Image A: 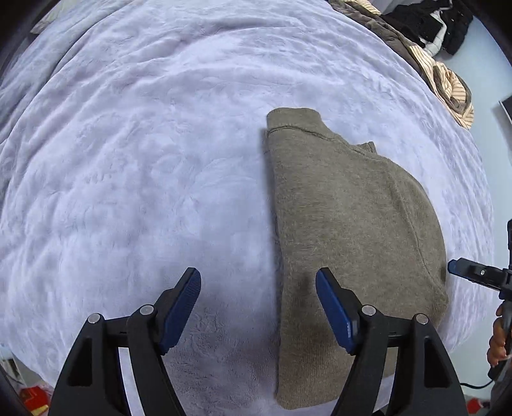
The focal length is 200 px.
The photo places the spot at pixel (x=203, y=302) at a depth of 15.7 centimetres.
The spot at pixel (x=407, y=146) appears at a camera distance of 26.0 centimetres.
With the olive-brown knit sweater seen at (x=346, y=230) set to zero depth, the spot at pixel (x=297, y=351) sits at -2.9 centimetres.
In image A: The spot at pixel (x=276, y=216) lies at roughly 18.7 centimetres from the camera.
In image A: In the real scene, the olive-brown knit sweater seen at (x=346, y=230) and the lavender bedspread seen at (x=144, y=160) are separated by 20.7 centimetres, point to point.
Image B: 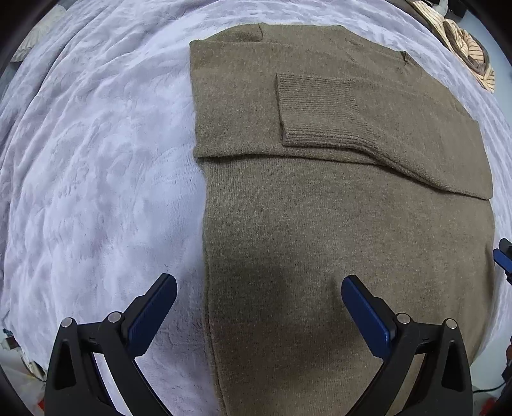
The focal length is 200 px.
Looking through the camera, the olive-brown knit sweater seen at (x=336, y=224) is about 13.6 centimetres away.
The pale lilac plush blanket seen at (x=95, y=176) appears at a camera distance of 14.3 centimetres.
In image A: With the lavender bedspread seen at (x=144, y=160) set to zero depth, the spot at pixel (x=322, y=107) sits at 5.9 centimetres.
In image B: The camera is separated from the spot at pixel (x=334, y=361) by 11.9 centimetres.
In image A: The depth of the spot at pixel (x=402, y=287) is 15.7 centimetres.
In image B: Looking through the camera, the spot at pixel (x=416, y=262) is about 12.8 centimetres away.
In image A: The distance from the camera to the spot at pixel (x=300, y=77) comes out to 23.5 centimetres.
